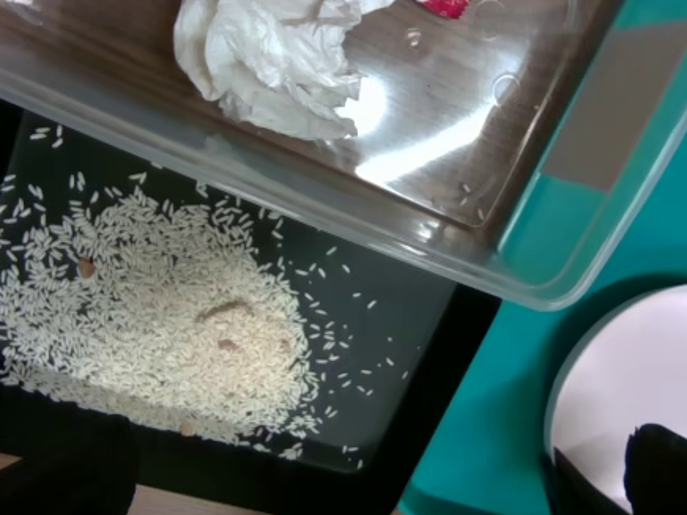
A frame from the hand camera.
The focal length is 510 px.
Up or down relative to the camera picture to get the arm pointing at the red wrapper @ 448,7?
up

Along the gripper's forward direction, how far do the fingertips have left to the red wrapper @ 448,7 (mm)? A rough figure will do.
219

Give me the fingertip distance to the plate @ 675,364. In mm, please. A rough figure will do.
334

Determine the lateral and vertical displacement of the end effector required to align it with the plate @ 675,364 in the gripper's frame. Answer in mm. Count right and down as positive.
[204, 149]

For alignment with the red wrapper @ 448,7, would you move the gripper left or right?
right

